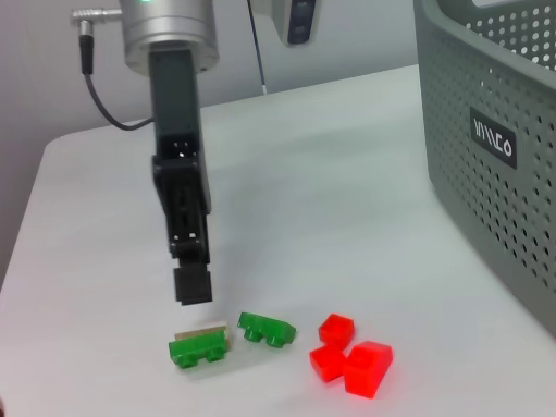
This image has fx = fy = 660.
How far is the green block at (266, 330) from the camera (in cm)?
39.4
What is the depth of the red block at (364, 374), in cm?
34.9
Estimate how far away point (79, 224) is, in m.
0.552
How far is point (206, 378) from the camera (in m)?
0.377
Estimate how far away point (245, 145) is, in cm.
65.5
